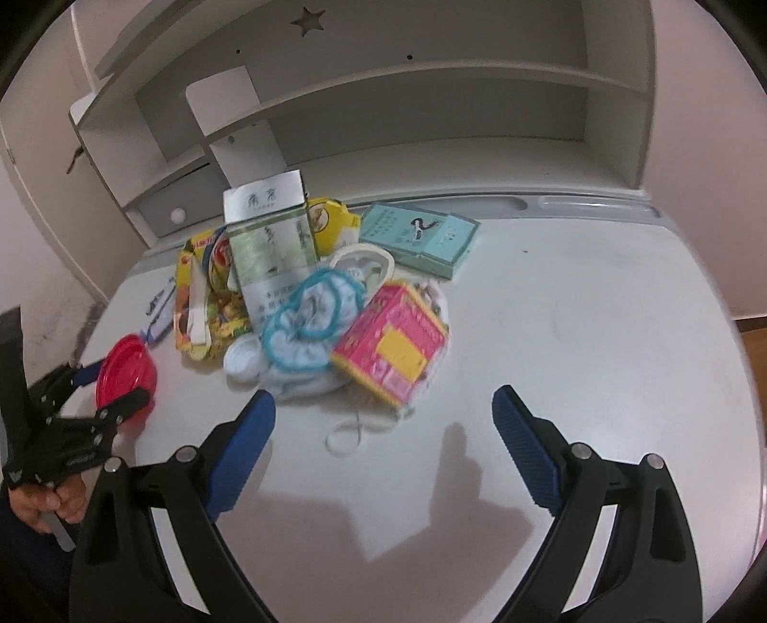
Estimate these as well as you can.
Question: Of the two sideways gaps around the yellow snack bag located at x=192, y=288, is the gap to the left border the larger one?
Answer: no

Question: Sliding the yellow snack bag located at x=192, y=288 straight sideways out of the frame, which way is the longer trip, left or right?
Answer: right

